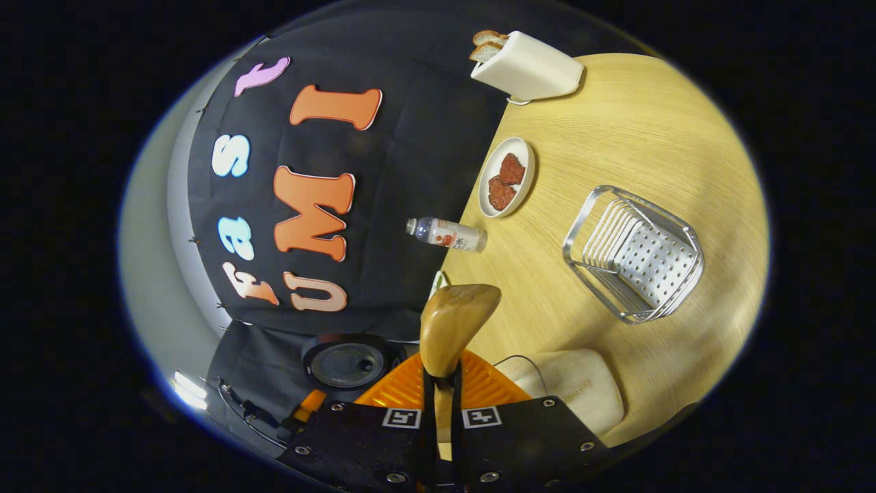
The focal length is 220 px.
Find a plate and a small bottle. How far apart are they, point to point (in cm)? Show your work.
Plate: at (515, 146), depth ≈ 40.9 cm
Small bottle: at (436, 231), depth ≈ 47.4 cm
Offset in the image plane ≈ 27.4 cm
Depth offset = 47.4 - 40.9 = 6.5 cm
Straight-line distance = sqrt(offset in the image plane^2 + depth offset^2) = sqrt(27.4^2 + 6.5^2) = 28.2 cm
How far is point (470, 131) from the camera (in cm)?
57.1
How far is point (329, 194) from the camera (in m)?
0.629
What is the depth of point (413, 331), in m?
1.163
